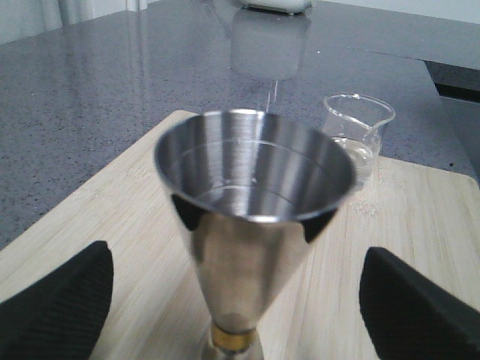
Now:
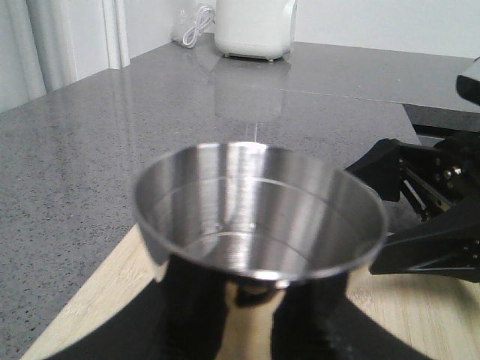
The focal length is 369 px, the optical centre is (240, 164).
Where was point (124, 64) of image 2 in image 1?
[141, 8]
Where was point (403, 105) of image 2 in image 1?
[425, 62]
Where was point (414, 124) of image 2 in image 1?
[436, 83]
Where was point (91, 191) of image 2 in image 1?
[103, 110]
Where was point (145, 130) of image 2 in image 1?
[159, 64]
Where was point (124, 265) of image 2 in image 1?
[133, 165]
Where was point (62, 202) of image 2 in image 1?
[74, 116]
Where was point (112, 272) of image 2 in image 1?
[120, 170]
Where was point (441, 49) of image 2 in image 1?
[470, 15]
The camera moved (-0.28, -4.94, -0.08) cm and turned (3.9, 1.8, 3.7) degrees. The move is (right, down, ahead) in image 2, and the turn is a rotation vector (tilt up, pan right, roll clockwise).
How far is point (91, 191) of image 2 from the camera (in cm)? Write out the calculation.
In image 1: (103, 110)
Lens distortion: small
Corrected for the turn = (103, 110) rotated by (-3.9, -1.8, -3.7) degrees = (88, 144)
Parallax in y = 144 − 191 = -47 px
Pixels from centre = 144 − 164 = -20 px
Depth = (focal length × move down − pixels from centre × move ahead) / parallax = (369 × (-4.94) − (-20) × (-0.08)) / (-47) = (-1822.86 − 1.6) / (-47) = -1824.46 / (-47) = 38.8 cm
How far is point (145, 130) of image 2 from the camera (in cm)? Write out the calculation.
In image 1: (159, 64)
Lens distortion: small
Corrected for the turn = (159, 64) rotated by (-3.9, -1.8, -3.7) degrees = (143, 96)
Parallax in y = 96 − 130 = -34 px
Pixels from centre = 96 − 164 = -68 px
Depth = (focal length × move down − pixels from centre × move ahead) / parallax = (369 × (-4.94) − (-68) × (-0.08)) / (-34) = (-1822.86 − 5.44) / (-34) = -1828.3 / (-34) = 53.8 cm
